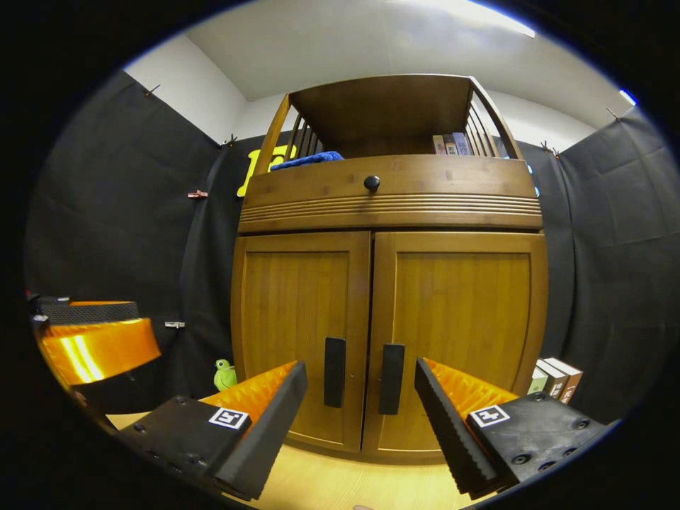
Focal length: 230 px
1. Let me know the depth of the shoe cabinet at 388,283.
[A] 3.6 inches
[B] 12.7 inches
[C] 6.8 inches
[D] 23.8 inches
[B] 12.7 inches
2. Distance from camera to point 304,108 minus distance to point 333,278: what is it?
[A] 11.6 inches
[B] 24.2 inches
[A] 11.6 inches
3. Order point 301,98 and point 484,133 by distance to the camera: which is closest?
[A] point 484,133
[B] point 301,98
[A] point 484,133
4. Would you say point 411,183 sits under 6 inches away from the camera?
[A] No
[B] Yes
[A] No
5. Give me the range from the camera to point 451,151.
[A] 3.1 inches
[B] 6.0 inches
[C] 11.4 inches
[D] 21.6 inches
[D] 21.6 inches
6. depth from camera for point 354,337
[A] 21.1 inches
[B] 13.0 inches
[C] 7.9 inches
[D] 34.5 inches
[B] 13.0 inches
